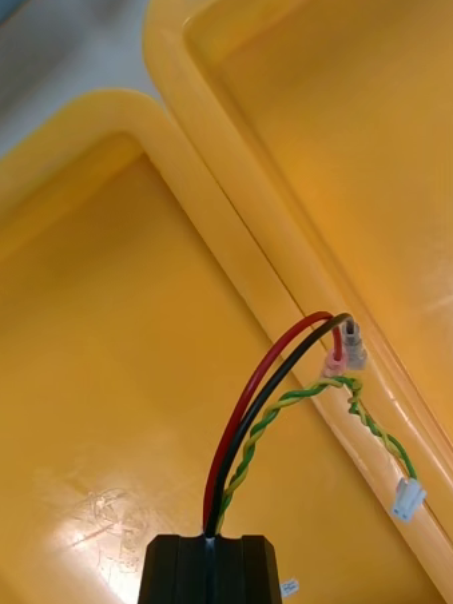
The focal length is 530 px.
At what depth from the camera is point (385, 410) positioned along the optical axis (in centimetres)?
20.0

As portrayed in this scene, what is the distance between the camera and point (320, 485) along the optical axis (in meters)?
0.285

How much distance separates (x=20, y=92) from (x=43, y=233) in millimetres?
67

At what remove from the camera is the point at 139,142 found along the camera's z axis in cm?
18.1

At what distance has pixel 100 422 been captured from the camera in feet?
0.937

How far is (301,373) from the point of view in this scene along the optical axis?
0.200 m

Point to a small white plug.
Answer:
(406, 499)

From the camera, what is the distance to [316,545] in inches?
11.64

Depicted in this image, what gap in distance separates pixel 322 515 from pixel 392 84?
22.1cm

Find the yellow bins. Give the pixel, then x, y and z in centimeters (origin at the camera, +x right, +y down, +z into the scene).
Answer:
[38, 309], at (-9.8, 0.4, 27.2)

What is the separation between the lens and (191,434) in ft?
0.929

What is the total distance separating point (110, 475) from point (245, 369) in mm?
100

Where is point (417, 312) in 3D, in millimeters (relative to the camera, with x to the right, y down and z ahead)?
(91, 5, 255)

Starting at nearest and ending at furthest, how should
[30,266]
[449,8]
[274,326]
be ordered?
[274,326] < [449,8] < [30,266]

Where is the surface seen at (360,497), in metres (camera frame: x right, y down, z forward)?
(0.072, 0.105, 0.286)

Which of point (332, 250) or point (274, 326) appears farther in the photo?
point (332, 250)

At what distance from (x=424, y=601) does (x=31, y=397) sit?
24.8cm

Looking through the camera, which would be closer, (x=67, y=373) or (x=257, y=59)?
(x=257, y=59)

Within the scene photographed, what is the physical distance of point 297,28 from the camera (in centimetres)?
22.6
